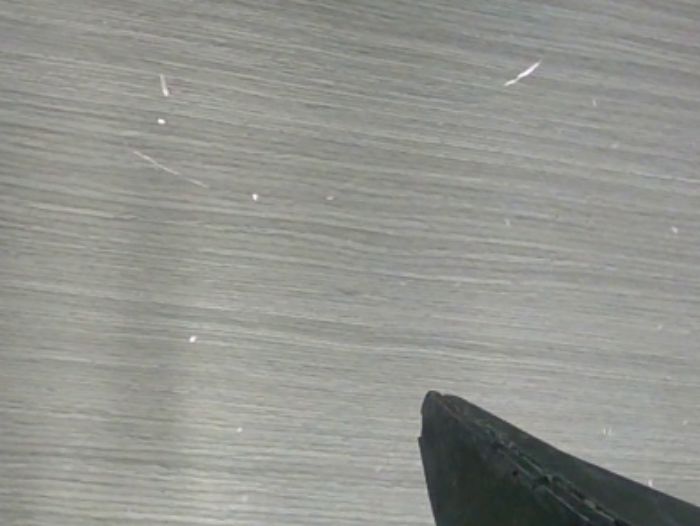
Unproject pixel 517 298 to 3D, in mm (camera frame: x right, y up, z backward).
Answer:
(80, -18, -400)

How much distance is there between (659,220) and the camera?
43.8cm

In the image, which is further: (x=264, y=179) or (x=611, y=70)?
(x=611, y=70)

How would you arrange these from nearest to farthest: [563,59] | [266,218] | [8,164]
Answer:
[8,164] < [266,218] < [563,59]

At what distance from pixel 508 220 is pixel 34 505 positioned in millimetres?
264

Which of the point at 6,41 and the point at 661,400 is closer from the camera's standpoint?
the point at 6,41

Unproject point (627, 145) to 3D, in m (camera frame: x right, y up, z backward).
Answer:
(0.142, 0.061, -0.440)

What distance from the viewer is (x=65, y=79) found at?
34.0cm

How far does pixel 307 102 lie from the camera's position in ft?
1.248

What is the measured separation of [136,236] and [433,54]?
180 millimetres

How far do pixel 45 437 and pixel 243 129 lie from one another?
0.168 metres

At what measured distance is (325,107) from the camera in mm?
383

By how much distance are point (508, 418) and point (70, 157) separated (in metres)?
0.241

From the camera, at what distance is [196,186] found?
0.353m

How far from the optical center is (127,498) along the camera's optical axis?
0.316 metres

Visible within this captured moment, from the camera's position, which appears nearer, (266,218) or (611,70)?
(266,218)

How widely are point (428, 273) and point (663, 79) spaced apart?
0.592ft

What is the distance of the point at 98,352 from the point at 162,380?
0.031 m

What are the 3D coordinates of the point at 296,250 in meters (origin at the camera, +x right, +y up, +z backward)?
(-0.026, 0.006, -0.364)

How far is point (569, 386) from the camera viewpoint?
40.1 cm

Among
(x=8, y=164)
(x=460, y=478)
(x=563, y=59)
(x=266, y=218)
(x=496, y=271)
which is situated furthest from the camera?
(x=563, y=59)

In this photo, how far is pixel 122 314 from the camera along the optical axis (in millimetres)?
330

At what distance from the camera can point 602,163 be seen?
0.433 metres
